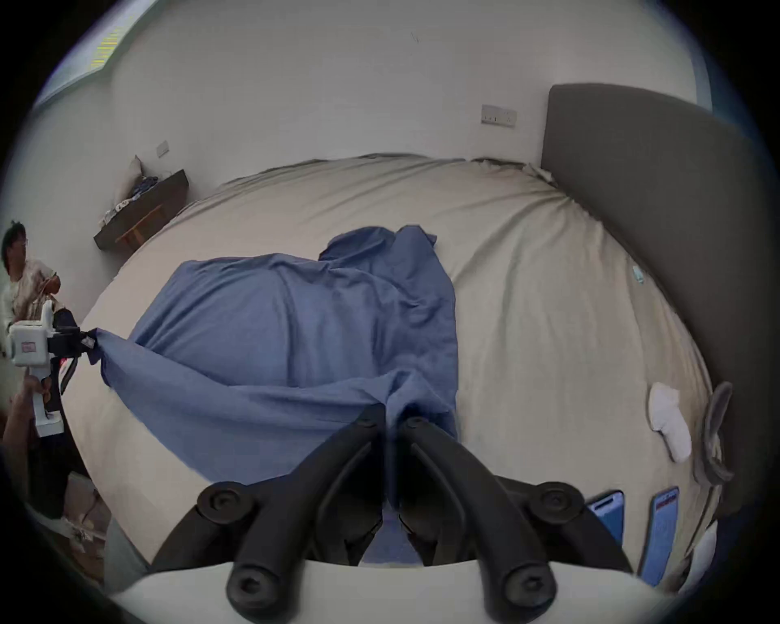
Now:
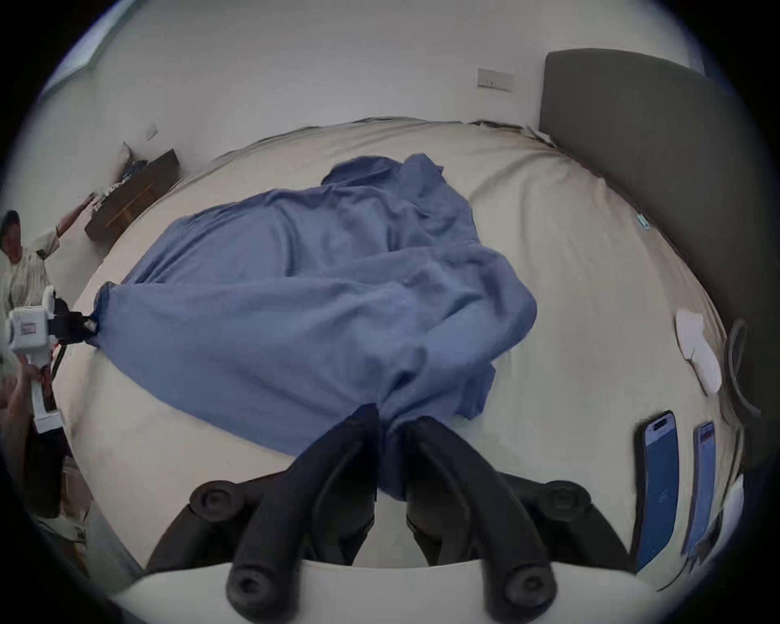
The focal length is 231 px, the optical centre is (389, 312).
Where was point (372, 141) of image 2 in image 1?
[374, 190]
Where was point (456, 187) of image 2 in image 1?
[445, 264]
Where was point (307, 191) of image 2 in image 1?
[306, 264]
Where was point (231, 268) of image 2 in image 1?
[240, 341]
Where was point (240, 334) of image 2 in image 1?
[253, 414]
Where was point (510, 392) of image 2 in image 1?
hidden
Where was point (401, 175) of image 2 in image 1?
[394, 249]
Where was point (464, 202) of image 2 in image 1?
[450, 287]
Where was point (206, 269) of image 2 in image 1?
[217, 334]
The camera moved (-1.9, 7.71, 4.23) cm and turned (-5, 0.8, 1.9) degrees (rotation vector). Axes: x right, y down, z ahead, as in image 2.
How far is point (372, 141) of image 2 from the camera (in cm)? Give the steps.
Match in image 1: (374, 190)
Lens distortion: too large to triangulate
Estimated depth ≈ 54.1 cm
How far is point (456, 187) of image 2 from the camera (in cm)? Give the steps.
Match in image 1: (445, 264)
Lens distortion: too large to triangulate
Estimated depth ≈ 31.4 cm
